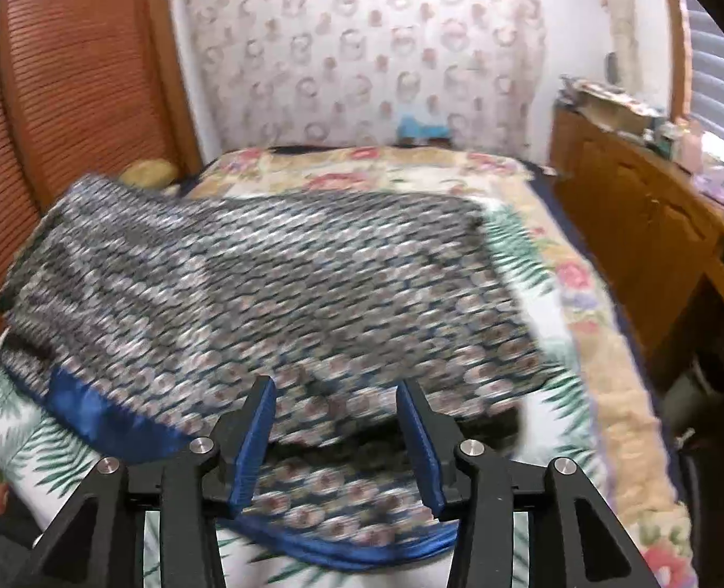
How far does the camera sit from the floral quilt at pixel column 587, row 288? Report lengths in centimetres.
64.3
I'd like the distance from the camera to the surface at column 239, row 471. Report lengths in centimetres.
6.8
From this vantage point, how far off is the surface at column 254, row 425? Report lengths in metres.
0.087
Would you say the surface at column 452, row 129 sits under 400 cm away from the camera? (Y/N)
Y
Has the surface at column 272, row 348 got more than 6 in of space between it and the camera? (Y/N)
Y
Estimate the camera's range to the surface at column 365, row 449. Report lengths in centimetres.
15.8
